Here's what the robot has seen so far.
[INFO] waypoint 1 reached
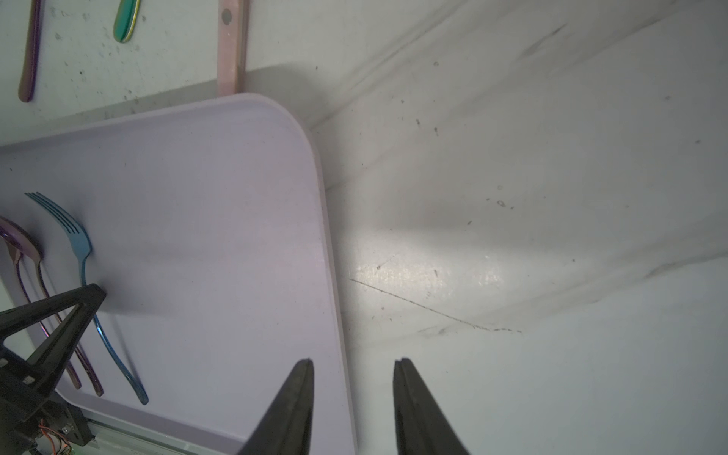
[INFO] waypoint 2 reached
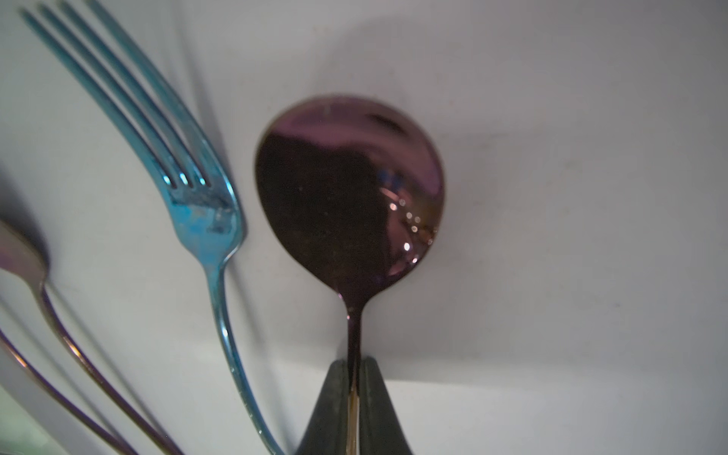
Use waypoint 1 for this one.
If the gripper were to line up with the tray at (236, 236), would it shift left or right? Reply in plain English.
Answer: left
